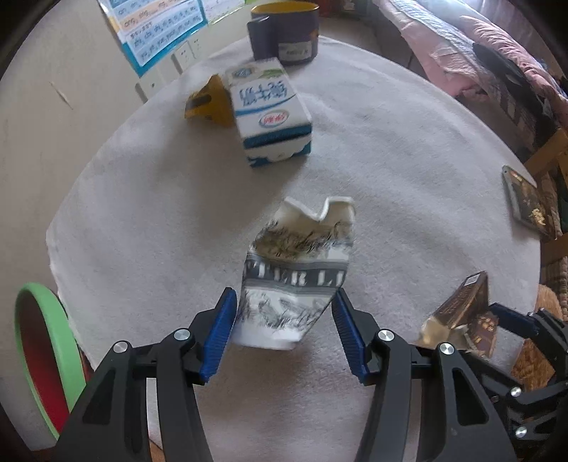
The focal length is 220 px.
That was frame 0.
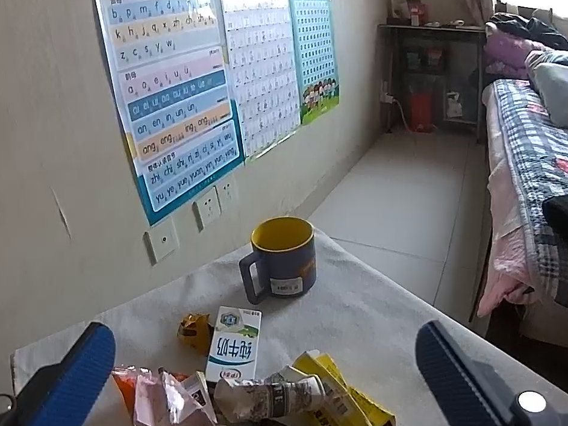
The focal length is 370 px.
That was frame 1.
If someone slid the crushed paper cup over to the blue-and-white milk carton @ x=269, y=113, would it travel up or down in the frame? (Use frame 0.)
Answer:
up
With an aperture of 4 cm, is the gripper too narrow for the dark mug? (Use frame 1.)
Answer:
yes
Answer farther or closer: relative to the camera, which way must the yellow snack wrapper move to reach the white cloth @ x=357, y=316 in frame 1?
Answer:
farther
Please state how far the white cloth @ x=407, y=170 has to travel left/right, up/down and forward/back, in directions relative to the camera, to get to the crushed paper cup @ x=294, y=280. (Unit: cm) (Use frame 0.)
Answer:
10 left, 8 down, 6 back
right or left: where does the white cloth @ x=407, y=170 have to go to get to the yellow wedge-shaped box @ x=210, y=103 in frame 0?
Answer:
left
